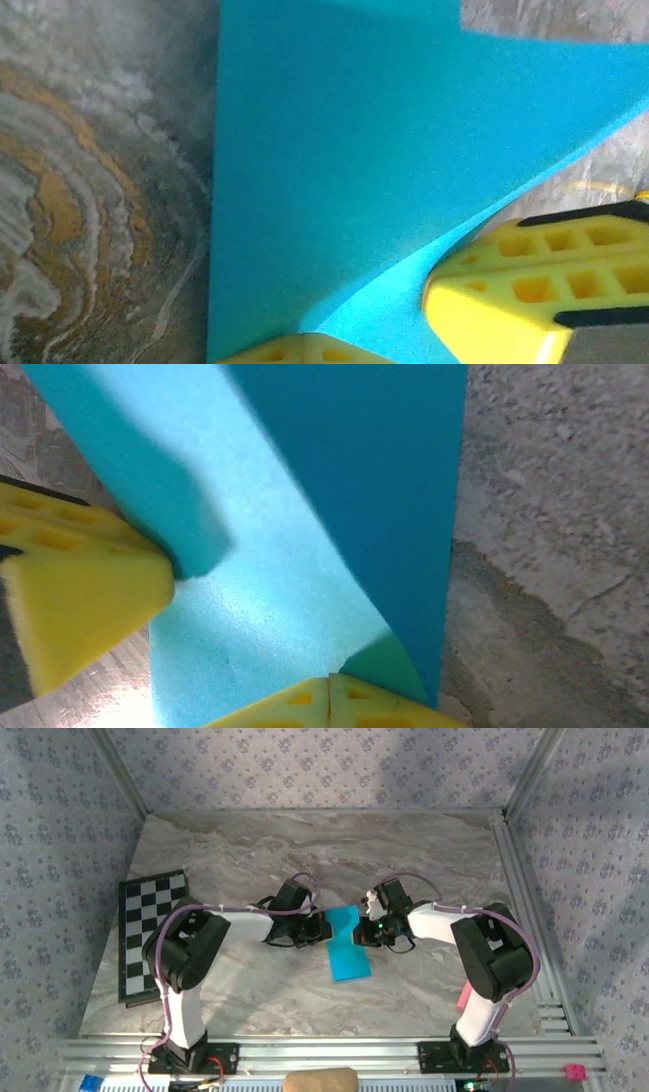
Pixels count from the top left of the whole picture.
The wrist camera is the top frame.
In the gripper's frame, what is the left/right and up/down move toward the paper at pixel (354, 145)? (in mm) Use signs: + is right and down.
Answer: +11, -42
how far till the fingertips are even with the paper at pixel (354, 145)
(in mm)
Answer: 14
